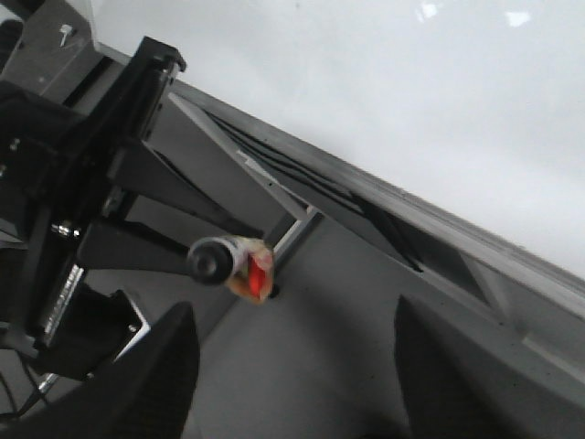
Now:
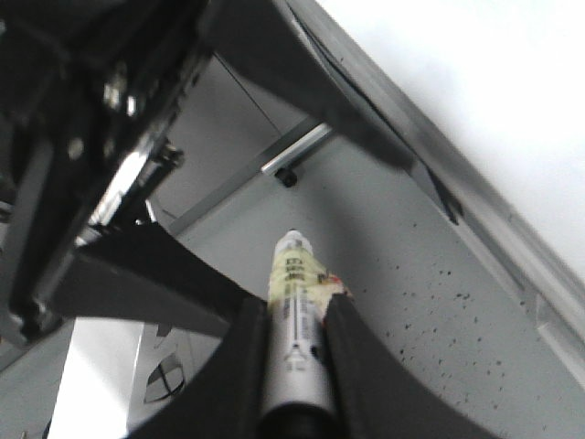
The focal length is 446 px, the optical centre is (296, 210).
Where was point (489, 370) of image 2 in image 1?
hidden
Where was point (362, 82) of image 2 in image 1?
[284, 148]
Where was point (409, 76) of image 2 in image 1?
[312, 131]
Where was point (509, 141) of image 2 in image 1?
[384, 146]
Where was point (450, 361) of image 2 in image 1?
hidden
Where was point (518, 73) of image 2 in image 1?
[372, 99]
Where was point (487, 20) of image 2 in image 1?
[344, 74]
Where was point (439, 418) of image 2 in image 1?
on the gripper
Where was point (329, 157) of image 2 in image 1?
[304, 260]
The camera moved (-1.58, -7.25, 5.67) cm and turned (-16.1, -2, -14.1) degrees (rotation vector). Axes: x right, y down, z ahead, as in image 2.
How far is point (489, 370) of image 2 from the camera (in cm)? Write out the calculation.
Same point in image 1: hidden, so can't triangulate
Depth: about 98.3 cm
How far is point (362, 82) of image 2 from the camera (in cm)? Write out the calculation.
Same point in image 1: (284, 148)
Lens distortion: small
Corrected for the turn = (284, 148) rotated by (16.1, 2, 14.1) degrees = (332, 13)
Disparity in y = 13 - 82 = -69 px
Pixels from centre = 13 - 210 = -197 px
Depth = (focal length * move down - pixels from centre * move ahead) / disparity = (446 * (-7.25) - (-197) * 5.67) / (-69) = (-3233.5 - (-1116.99)) / (-69) = -2116.51 / (-69) = 30.7 cm
